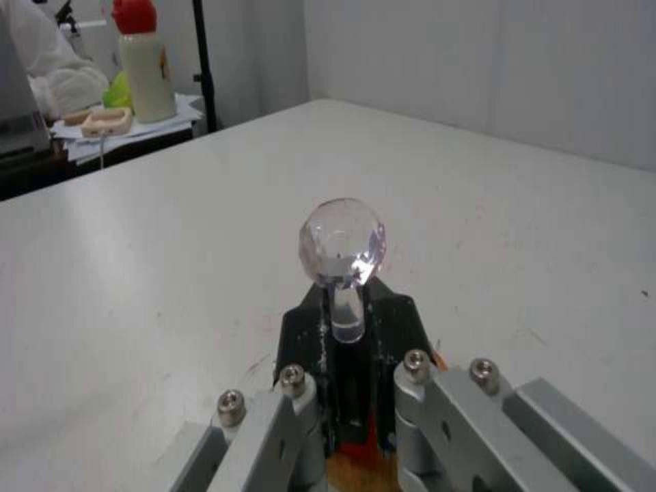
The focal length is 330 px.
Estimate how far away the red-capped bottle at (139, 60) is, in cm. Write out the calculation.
True size ≈ 8.5 cm
Edge pixels: (121, 64), (165, 55)
Size in the image = √((165 − 121)² + (64 − 55)²) = 45 px
Distance = focal length × true size / size in the image = 330 × 8.5 / 45 = 62.3 cm
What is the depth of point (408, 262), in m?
0.237
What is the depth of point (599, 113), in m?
0.305
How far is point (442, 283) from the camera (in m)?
0.220
